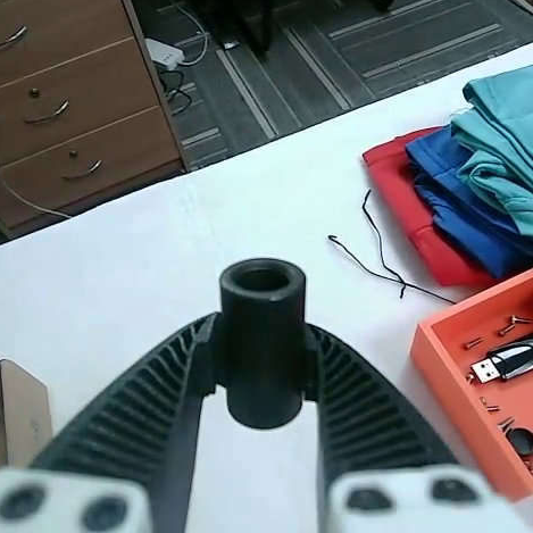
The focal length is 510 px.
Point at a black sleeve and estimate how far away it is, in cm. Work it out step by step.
Location: (264, 341)
Edge pixels: (218, 343), (306, 343)
Size in the image = 306 - 218 = 88 px
Physical size ≈ 2.2 cm
Distance from the camera = focal length × physical size / size in the image = 510 × 2.2 / 88 = 12.8 cm
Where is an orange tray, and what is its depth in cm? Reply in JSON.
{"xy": [440, 351], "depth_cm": 28.3}
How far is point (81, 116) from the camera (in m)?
1.135
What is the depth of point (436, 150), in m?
0.380
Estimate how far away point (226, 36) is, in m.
1.577
